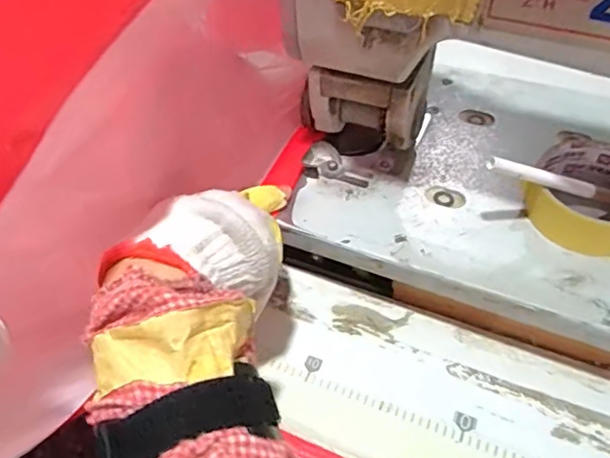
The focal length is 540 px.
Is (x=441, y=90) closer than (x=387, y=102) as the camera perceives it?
No

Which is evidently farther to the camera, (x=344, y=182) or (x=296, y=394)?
(x=344, y=182)

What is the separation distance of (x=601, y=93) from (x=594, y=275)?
0.20 m

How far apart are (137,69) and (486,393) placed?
32.7 cm

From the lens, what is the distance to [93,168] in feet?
1.19

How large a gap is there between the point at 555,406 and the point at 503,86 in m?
0.27

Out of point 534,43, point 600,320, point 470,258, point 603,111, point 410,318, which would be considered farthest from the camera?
point 603,111

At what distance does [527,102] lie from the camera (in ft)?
1.50

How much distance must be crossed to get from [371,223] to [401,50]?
0.12 meters

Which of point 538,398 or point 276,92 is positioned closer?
point 538,398

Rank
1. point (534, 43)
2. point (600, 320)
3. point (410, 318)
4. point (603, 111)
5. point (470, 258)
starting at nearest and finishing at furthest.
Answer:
point (534, 43) < point (600, 320) < point (470, 258) < point (410, 318) < point (603, 111)

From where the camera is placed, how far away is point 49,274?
334 millimetres

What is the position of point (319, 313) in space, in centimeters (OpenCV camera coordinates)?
(1.0, 6.1, 38.4)

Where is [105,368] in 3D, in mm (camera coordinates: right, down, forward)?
(-84, 59, 225)

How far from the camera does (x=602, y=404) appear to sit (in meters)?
0.34

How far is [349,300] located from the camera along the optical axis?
15.40 inches

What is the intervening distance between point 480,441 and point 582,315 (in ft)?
0.32

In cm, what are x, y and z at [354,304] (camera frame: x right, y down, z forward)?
(3.6, 5.5, 38.9)

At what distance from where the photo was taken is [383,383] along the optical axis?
0.35 metres

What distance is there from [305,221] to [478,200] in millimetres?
124

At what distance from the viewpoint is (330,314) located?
38.4cm

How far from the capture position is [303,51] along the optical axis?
349 millimetres

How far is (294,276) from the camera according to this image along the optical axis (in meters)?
0.41
